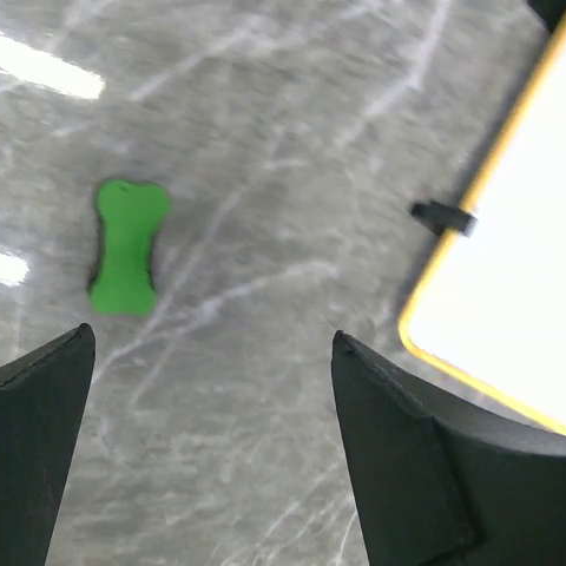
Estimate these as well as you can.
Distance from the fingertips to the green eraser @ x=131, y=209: 5 inches.
